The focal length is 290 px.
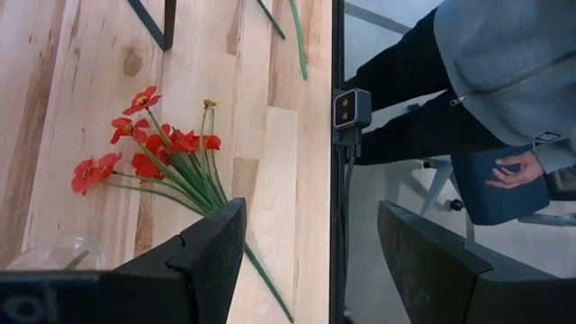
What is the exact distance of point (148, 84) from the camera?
12.34 inches

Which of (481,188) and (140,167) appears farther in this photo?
(481,188)

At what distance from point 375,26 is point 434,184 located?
3.119 ft

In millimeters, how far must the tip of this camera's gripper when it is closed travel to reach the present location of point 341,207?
294

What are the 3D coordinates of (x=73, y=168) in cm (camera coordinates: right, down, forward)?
(-20.6, 0.4, 27.5)

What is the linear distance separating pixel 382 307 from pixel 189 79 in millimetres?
1455

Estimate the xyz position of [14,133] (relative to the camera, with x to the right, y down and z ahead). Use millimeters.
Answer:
(-248, -28, 260)

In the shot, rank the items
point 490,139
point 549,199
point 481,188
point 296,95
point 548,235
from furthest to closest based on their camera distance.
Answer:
point 548,235, point 549,199, point 481,188, point 490,139, point 296,95

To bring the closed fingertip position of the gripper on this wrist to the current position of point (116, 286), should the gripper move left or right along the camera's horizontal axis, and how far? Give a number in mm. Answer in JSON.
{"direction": "left", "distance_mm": 33}

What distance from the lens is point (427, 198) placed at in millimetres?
1513

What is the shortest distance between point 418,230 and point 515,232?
94.17 inches

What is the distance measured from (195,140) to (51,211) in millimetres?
143

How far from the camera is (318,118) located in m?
0.400

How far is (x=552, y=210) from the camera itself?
125.4cm

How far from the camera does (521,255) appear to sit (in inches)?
75.37

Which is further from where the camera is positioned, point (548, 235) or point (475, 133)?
point (548, 235)

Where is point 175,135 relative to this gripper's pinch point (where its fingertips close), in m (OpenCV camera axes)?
(-0.128, -0.049, 0.191)

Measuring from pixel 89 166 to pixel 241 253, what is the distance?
0.826 feet

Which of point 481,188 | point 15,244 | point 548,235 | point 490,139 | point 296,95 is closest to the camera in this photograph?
point 15,244

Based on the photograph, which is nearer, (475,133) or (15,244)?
(15,244)

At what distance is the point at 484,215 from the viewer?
1072 millimetres

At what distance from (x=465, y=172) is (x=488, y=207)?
15.1 cm

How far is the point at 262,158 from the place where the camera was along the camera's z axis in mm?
357

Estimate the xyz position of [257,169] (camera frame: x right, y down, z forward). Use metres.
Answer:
(-0.039, 0.006, 0.353)

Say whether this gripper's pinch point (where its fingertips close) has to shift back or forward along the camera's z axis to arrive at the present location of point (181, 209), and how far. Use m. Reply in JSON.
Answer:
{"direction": "forward", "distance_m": 0.201}

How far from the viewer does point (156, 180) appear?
0.301 metres

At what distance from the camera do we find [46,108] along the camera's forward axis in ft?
0.893
